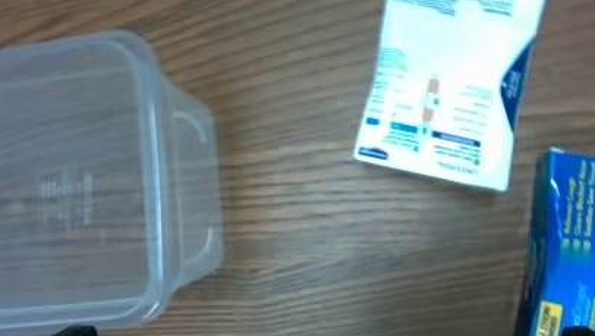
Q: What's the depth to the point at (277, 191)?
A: Approximately 0.300 m.
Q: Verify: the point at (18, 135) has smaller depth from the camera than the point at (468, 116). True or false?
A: False.
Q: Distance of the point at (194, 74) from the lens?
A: Approximately 0.320 m.
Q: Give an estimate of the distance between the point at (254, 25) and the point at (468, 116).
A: Approximately 0.151 m.
